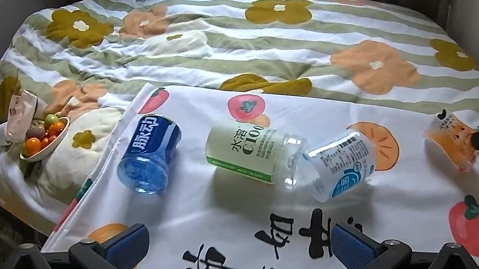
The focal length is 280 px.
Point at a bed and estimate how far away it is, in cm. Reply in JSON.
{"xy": [283, 50], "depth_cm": 84.1}
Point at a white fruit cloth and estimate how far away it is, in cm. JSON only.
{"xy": [230, 217], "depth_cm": 31.7}
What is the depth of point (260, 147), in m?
0.300
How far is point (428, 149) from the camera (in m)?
0.342
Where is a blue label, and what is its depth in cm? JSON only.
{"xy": [340, 166], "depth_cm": 27.7}
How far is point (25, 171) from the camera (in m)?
0.667
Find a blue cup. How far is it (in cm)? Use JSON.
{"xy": [149, 153], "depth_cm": 31.4}
